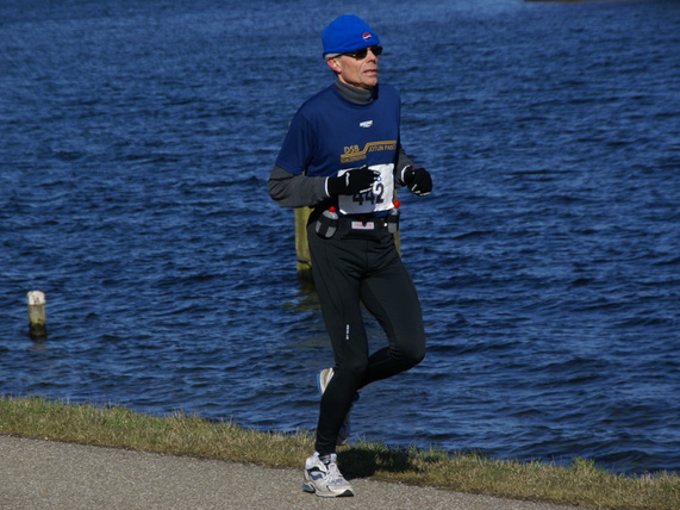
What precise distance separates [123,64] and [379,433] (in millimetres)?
48840

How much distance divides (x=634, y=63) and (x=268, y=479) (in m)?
44.9

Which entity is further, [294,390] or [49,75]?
[49,75]

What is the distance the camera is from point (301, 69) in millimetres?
52239

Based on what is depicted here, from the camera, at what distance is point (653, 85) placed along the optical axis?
137ft

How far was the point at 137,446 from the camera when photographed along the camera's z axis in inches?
289

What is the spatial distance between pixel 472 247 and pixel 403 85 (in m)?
25.3

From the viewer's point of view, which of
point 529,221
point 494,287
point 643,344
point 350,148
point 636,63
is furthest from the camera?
point 636,63

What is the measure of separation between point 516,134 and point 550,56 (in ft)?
64.9

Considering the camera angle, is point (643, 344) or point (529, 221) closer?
point (643, 344)

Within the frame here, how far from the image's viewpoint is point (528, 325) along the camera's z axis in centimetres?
1700

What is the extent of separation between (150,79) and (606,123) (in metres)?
24.8

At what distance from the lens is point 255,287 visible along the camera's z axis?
19.6 metres

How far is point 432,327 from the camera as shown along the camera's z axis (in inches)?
673

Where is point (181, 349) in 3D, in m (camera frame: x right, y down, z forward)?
(-2.39, 1.43, 16.05)

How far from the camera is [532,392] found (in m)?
14.0

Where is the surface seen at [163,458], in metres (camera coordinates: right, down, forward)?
(-1.16, 1.34, 7.03)

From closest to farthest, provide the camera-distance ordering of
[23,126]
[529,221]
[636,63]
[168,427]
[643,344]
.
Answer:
1. [168,427]
2. [643,344]
3. [529,221]
4. [23,126]
5. [636,63]

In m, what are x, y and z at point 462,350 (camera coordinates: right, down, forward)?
(1.82, 1.43, 15.84)

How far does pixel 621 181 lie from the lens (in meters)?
27.3

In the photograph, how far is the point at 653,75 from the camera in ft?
145

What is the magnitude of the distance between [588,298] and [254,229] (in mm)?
8714

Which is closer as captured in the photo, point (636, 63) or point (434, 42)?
point (636, 63)
